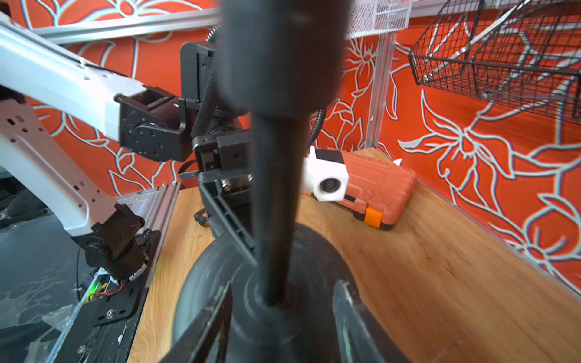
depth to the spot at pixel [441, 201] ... 521 millimeters
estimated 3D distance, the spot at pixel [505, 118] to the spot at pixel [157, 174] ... 913 millimeters
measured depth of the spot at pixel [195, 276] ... 130 millimeters
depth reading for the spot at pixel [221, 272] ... 130 millimeters
